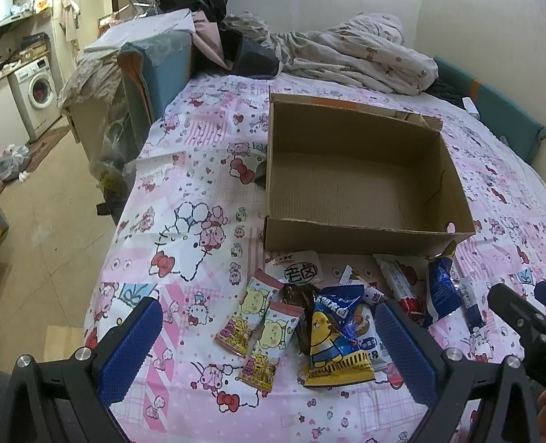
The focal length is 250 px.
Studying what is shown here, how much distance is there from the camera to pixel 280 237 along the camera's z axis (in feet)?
0.920

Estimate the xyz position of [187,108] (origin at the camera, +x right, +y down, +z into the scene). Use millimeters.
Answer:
(-217, -292, 572)

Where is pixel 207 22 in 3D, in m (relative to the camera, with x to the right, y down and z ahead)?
(-0.264, -0.828, 0.770)

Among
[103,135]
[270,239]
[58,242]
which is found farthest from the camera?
[58,242]

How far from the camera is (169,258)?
0.300 meters

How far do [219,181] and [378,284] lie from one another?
29.2cm

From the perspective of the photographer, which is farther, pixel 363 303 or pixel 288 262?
pixel 288 262

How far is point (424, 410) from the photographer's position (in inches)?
7.01

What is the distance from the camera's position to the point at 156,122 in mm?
500

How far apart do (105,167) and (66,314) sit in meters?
0.579

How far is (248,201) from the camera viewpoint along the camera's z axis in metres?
0.384

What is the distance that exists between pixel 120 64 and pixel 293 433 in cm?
65.2

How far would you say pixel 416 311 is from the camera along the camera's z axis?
0.826ft

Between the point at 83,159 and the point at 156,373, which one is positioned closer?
the point at 156,373

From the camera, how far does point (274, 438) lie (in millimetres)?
166

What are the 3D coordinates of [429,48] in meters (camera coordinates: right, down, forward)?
(1.187, -1.319, 1.270)

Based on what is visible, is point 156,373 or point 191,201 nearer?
point 156,373

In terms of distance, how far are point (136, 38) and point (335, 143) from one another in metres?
0.784

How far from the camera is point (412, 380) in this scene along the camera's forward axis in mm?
65

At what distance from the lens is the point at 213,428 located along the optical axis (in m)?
0.168

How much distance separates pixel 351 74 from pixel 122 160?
916 mm

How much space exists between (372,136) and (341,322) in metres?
0.288

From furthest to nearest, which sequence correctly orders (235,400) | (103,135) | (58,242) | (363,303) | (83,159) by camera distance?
(83,159), (58,242), (103,135), (363,303), (235,400)
